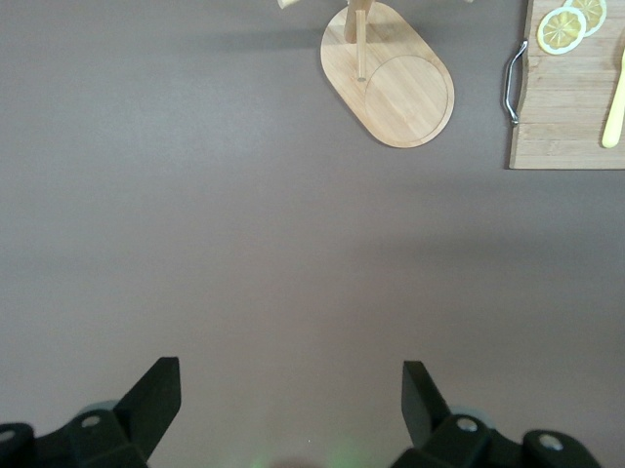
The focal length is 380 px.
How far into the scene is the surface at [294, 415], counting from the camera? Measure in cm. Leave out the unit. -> 67.5
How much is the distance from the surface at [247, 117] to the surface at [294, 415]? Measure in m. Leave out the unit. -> 0.515
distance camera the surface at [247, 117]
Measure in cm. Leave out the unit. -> 56.1
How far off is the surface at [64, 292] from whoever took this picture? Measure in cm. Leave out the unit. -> 63.0
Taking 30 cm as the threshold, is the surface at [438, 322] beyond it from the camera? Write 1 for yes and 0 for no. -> 1
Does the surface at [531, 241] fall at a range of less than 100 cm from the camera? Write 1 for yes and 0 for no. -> 1
